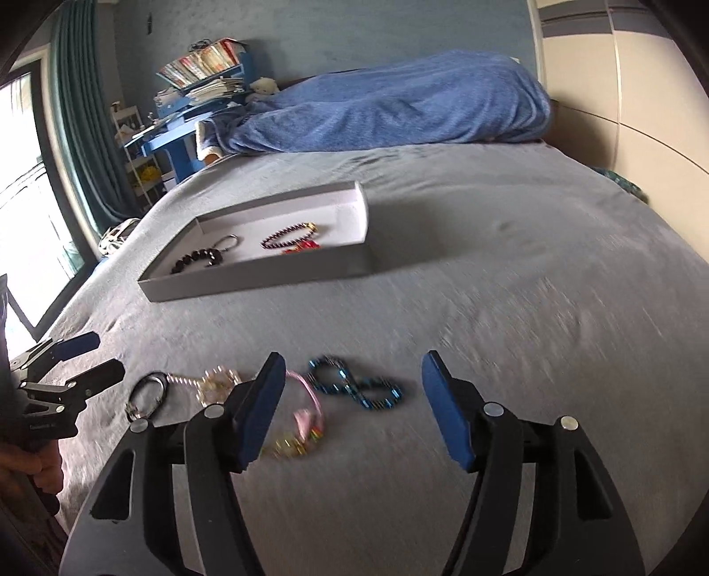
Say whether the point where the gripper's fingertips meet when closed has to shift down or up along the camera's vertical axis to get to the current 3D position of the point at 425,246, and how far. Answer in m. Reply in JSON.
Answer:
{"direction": "up", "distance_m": 0.086}

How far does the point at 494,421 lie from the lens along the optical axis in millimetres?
66

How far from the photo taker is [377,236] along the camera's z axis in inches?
12.81

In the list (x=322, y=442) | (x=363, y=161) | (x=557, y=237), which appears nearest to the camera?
(x=322, y=442)

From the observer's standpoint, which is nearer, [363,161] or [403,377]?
[403,377]

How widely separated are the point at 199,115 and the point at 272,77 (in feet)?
1.868

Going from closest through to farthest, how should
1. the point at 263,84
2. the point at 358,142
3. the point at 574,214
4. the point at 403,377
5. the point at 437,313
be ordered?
the point at 403,377 → the point at 437,313 → the point at 574,214 → the point at 358,142 → the point at 263,84

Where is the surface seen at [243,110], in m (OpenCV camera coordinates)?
(-0.520, -0.864, 1.027)

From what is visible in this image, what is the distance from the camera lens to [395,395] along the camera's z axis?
0.538ft

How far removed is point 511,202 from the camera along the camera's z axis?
0.361 meters

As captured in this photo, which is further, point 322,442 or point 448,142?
point 448,142

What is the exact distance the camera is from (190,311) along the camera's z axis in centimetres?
26.6

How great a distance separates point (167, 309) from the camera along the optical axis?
276mm

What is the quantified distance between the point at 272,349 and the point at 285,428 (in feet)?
0.237

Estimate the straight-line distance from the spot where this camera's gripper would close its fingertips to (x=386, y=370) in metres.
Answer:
0.061

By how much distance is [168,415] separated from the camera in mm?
167

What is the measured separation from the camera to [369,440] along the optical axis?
0.144 metres

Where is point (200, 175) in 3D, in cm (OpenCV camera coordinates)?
(-50.2, -38.7, 75.4)

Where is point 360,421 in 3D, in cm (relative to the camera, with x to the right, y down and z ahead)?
(0.6, 8.1, 15.5)

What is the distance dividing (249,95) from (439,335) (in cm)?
181.0

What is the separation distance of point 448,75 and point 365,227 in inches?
36.51

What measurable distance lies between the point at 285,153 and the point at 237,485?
3.355 ft

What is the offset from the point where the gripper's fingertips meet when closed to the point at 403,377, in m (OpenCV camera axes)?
(0.034, 0.022, 0.047)

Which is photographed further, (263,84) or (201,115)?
(263,84)

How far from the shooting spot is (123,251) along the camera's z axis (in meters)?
0.447

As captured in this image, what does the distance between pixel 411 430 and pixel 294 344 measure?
11.3cm

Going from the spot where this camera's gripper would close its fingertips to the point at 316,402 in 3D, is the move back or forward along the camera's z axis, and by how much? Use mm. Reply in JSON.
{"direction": "forward", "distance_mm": 35}
